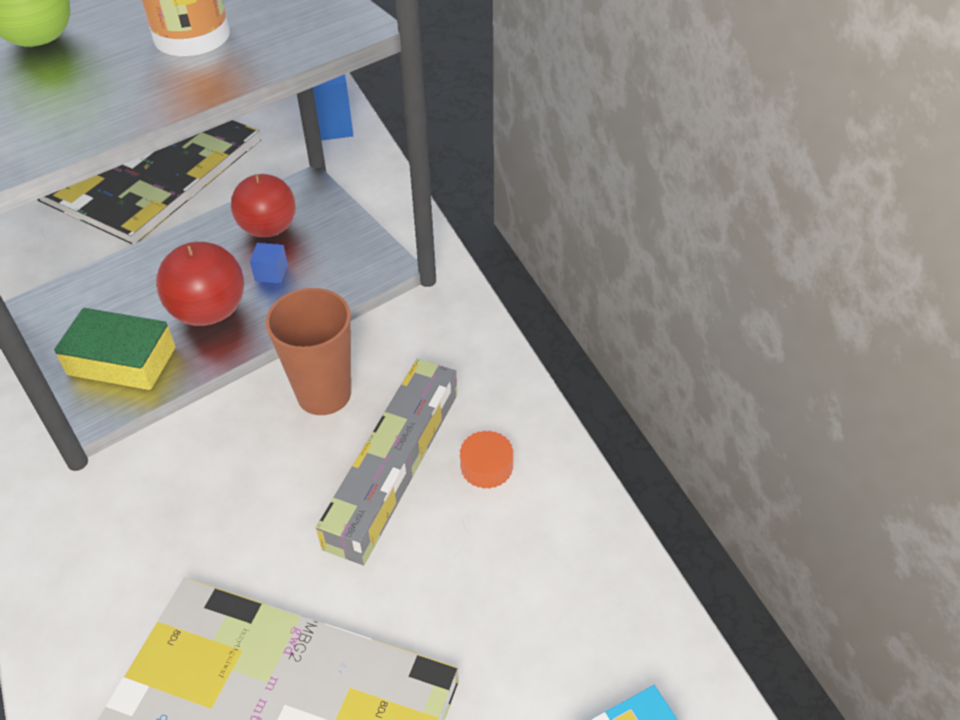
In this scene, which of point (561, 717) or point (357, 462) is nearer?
point (561, 717)

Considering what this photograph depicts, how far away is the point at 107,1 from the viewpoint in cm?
86.6

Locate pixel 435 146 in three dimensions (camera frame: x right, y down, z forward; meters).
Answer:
(-0.100, -0.478, 2.216)

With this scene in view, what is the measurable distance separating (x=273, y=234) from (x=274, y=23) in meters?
0.27

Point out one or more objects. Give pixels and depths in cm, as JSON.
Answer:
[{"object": "sponge", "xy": [115, 348], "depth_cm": 92.0}, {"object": "box", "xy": [387, 463], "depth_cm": 84.9}]

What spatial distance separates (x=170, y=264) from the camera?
37.09 inches

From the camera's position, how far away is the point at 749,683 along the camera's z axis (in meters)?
0.76

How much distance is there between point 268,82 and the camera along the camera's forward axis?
0.78m

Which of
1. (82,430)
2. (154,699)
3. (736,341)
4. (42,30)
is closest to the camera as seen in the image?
(154,699)

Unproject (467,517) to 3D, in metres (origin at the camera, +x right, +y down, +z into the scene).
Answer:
(-0.011, 0.136, 0.857)

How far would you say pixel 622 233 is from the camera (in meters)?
1.50

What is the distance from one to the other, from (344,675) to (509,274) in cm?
128.1

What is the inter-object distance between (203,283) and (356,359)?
0.16 m

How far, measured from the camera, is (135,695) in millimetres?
730

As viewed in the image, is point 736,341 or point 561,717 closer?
point 561,717

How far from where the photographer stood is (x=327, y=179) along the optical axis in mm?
1138

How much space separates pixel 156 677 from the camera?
2.423ft

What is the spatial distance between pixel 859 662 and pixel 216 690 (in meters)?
0.89
